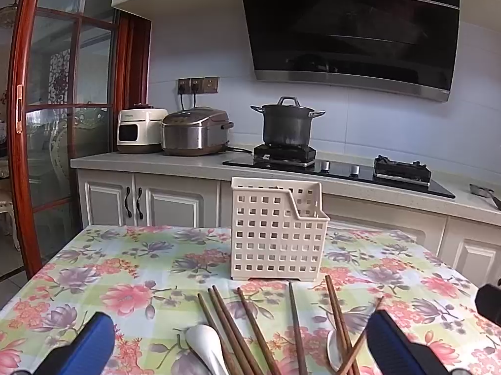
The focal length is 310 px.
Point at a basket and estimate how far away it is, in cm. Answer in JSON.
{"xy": [279, 226], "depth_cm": 44.4}
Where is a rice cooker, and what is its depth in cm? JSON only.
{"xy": [139, 131], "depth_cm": 133.0}
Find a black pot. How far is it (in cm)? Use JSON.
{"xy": [287, 124], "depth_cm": 107.8}
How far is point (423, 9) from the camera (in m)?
0.777
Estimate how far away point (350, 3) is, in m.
0.892
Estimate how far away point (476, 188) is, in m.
0.923
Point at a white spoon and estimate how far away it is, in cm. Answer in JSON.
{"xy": [202, 337], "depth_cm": 31.7}
